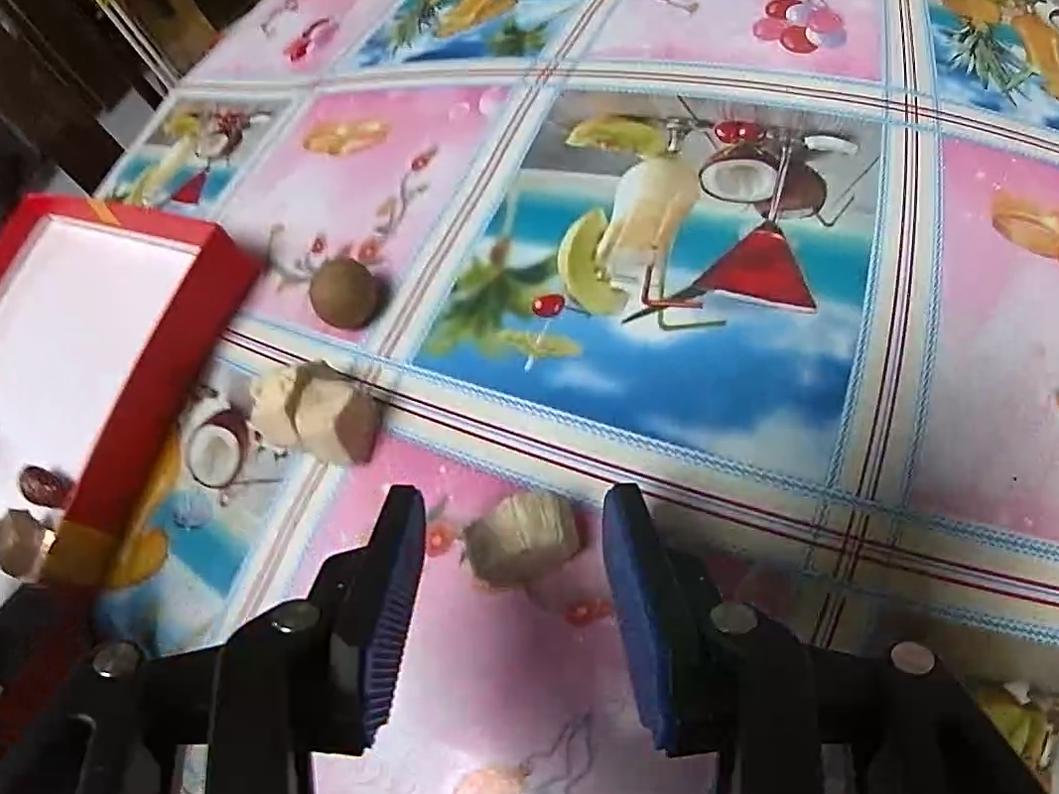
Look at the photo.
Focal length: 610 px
<question>Can the hand, opened 0.4 in, get around the brown round fruit located at (342, 294)?</question>
<answer>No</answer>
<question>i need the depth for the beige chunk located at (524, 536)</question>
<answer>Its depth is about 5.4 in.</answer>
